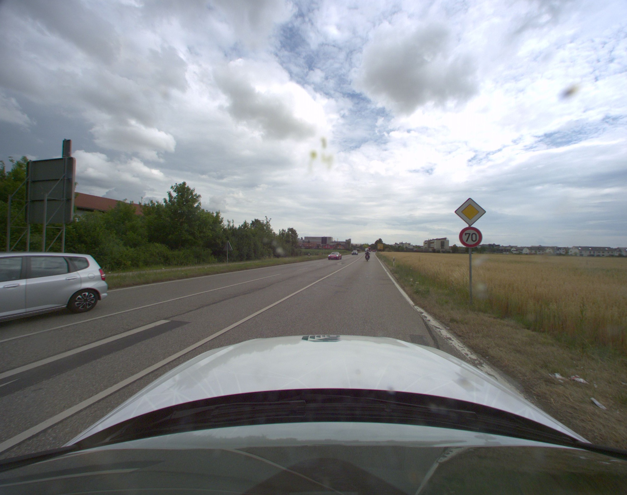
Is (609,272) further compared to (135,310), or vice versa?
(609,272)

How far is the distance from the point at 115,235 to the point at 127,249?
88.3 inches

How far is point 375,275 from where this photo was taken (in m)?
14.3

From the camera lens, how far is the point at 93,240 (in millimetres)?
14920

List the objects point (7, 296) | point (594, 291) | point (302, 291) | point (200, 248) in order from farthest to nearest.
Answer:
point (200, 248) > point (302, 291) > point (594, 291) > point (7, 296)

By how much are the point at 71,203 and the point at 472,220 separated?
1352cm

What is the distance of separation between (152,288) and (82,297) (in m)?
3.50

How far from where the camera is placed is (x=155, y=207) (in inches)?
870

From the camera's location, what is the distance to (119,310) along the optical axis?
5.74 metres

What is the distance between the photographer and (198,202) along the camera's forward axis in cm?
2363

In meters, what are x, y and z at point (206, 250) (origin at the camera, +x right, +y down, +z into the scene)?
(-11.60, 0.46, 24.37)

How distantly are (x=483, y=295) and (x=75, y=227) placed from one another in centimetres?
2184

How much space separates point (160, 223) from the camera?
2233cm

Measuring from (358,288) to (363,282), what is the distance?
170 cm

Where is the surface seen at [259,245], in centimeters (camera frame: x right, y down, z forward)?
(-888, -11, 3570)

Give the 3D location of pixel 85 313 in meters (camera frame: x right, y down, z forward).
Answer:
(-5.51, 1.58, 5.57)

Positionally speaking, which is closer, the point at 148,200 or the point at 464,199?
the point at 464,199

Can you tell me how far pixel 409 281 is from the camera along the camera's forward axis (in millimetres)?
10476

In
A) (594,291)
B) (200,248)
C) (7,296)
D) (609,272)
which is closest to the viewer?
(7,296)

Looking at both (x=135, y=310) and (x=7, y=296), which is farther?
(x=135, y=310)

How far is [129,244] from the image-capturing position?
19.4 metres

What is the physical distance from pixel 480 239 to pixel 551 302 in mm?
2138

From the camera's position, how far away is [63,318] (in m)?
5.15
